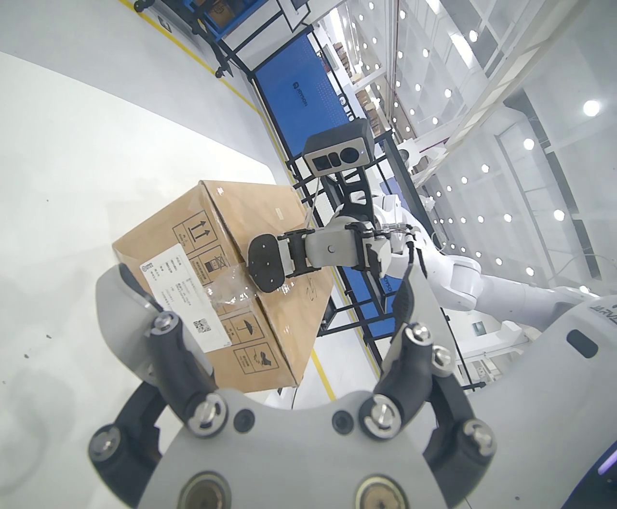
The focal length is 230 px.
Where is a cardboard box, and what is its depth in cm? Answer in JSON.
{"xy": [191, 244], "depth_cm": 24.4}
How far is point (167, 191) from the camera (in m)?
0.393
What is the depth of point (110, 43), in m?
1.198
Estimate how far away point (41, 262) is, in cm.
20.9
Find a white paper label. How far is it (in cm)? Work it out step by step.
Pixel: (174, 283)
Edge pixels: (158, 254), (209, 351)
Span in the image = sqrt((209 - 158)^2 + (351 - 254)^2) = 110 px
True span ≈ 12.8 cm
Depth = focal length * true span / span in the image = 230 * 12.8 / 110 = 26.8 cm
